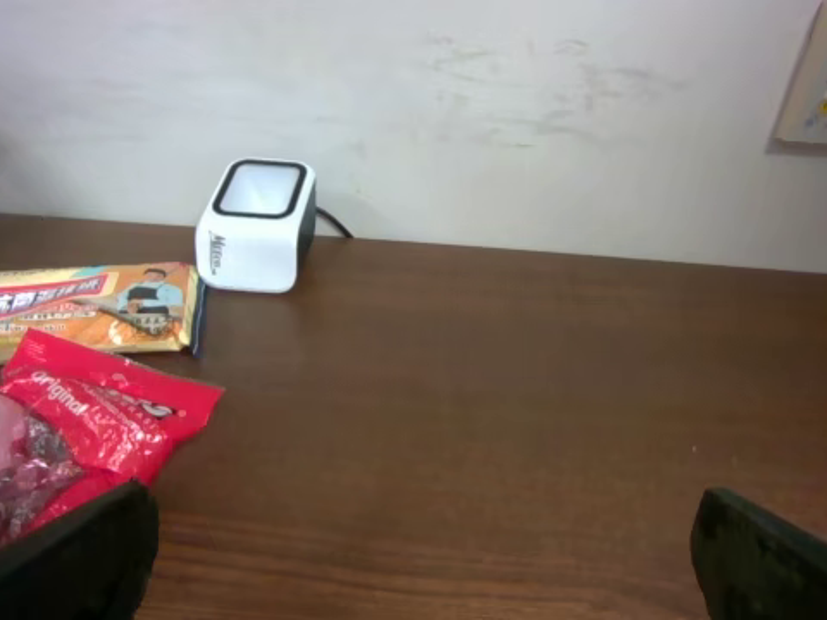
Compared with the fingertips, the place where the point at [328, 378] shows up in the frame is higher.
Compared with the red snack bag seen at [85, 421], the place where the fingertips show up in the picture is lower.
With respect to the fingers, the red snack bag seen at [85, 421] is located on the left.
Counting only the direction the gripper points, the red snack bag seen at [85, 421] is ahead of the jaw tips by 16 cm.
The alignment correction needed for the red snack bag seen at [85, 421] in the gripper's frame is 17 cm to the left and 10 cm down.
